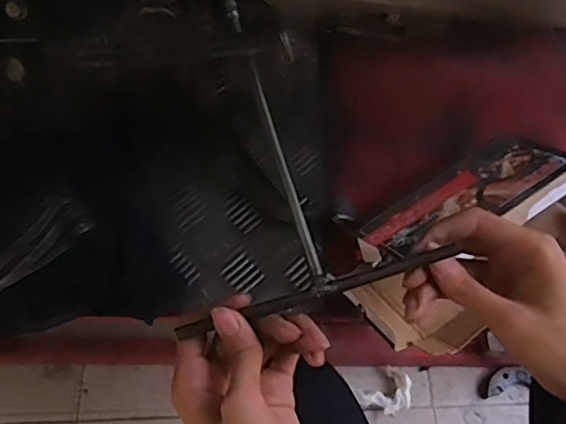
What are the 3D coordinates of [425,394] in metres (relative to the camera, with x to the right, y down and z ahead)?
(0.242, 0.311, 1.043)

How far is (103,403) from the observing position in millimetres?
1050

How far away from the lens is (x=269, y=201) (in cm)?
65.2

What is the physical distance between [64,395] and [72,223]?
1.820ft

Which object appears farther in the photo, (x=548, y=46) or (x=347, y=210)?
(x=548, y=46)

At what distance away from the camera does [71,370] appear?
1.074m

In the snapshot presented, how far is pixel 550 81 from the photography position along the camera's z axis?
2.506 feet

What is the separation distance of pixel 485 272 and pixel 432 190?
0.813ft

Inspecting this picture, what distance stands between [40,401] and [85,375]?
0.086 meters

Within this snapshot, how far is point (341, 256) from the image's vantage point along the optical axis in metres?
0.661

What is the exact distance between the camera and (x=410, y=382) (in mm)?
1042

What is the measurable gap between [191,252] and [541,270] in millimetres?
388

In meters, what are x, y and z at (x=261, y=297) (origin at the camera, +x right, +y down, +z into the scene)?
(-0.022, 0.089, 0.633)

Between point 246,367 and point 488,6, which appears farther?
point 488,6

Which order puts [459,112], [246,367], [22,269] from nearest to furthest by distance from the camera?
[246,367]
[22,269]
[459,112]

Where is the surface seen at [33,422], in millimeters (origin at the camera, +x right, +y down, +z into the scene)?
(-425, 359, 1040)

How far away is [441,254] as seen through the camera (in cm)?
36.0

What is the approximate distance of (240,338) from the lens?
34.6 cm

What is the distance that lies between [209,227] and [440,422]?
1.989 feet

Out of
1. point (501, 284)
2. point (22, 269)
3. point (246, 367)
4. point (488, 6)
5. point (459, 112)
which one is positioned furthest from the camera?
point (459, 112)

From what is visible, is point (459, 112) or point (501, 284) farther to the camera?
point (459, 112)

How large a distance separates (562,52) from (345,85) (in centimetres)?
27.9

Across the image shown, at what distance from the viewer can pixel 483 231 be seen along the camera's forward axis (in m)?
0.360
